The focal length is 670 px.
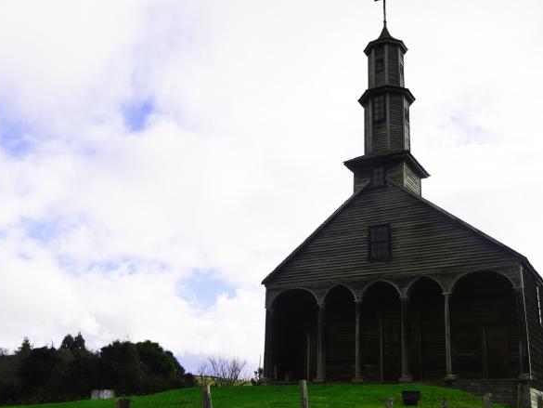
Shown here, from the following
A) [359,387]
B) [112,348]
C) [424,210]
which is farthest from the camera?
[112,348]

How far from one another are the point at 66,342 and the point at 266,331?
134ft

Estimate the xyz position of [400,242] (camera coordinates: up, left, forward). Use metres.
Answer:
(-1.72, -5.82, 30.09)

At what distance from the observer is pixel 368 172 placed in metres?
35.1

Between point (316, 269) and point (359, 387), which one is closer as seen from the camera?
point (359, 387)

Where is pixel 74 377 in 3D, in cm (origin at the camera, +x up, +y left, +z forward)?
(-1134, 1285, 4400)

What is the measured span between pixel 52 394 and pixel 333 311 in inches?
794

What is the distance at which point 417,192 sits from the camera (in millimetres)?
35711

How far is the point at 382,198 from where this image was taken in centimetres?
3180

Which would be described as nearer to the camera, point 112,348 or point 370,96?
point 370,96

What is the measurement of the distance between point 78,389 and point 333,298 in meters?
19.6

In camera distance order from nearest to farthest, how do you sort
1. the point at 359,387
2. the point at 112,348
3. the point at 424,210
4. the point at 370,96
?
1. the point at 359,387
2. the point at 424,210
3. the point at 370,96
4. the point at 112,348

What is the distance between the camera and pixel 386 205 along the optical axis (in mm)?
31422

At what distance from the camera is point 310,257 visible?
32.1m

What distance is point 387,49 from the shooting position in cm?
3821

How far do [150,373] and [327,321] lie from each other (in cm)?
2729

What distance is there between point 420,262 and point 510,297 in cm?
408

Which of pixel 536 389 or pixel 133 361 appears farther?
pixel 133 361

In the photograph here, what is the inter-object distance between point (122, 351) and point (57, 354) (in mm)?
4757

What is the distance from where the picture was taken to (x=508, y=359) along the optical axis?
27.9 meters

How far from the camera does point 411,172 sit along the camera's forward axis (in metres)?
35.3

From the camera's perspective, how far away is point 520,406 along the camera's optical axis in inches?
666

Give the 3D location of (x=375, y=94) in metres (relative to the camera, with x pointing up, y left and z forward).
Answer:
(6.06, -5.76, 37.06)
